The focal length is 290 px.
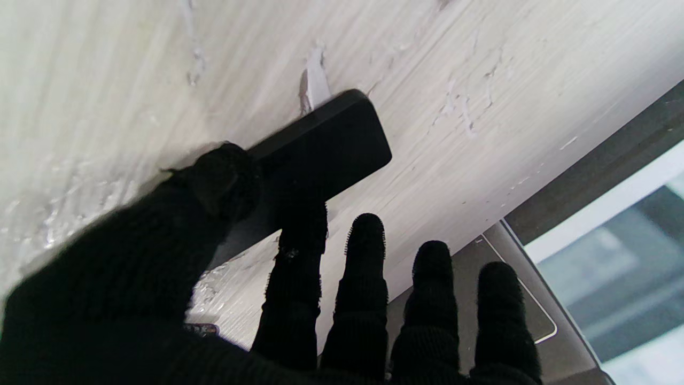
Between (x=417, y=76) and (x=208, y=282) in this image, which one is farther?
(x=208, y=282)

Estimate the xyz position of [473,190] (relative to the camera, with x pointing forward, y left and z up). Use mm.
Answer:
(258, -118, 7)

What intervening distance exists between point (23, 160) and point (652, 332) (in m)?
0.527

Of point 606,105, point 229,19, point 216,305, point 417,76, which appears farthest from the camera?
point 606,105

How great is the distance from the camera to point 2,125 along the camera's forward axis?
0.221ft

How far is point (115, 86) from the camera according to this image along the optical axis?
0.073 m

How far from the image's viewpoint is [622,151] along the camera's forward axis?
352 mm

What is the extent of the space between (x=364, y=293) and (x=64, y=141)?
0.109m

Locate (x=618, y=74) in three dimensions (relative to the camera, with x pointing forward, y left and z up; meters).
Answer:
(0.214, -0.208, 0.092)

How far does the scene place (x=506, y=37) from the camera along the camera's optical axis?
4.95 inches

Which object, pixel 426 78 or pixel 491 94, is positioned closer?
pixel 426 78

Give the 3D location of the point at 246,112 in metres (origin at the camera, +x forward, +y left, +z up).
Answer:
(0.096, 0.030, 0.028)

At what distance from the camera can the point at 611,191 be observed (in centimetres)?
35.9

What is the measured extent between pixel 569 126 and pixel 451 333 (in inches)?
9.42

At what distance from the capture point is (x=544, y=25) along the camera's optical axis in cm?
13.2

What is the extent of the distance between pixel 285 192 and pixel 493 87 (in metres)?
0.120

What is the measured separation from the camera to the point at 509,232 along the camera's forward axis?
1.392 ft

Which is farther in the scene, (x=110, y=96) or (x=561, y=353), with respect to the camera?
(x=561, y=353)

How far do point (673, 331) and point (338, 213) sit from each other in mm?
415

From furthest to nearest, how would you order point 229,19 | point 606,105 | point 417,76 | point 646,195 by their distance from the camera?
point 646,195 → point 606,105 → point 417,76 → point 229,19

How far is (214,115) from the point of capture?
3.58 inches

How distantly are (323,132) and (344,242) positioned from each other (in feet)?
0.405

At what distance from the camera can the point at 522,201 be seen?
380 millimetres
